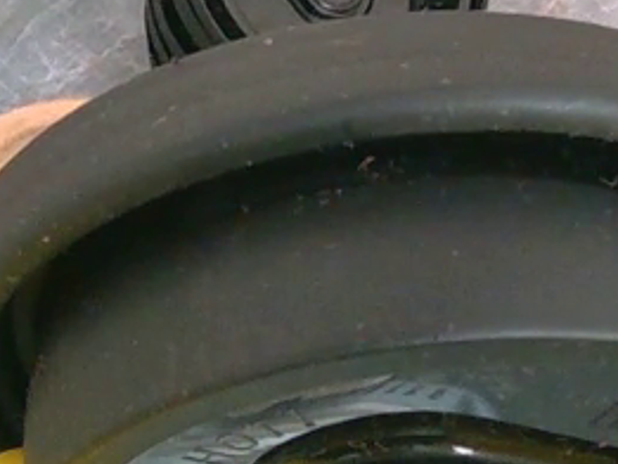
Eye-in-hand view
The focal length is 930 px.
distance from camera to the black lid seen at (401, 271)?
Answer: 0.063 metres
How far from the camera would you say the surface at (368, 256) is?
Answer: 0.064 metres
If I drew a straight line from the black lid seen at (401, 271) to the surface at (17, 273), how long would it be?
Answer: 0.030 metres
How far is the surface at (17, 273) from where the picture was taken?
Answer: 0.073 metres
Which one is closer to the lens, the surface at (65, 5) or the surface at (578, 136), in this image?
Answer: the surface at (578, 136)
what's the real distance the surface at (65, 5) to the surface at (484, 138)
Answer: 0.276 metres
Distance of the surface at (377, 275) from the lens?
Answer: 0.064 metres
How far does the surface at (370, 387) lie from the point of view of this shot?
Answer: 0.073 metres
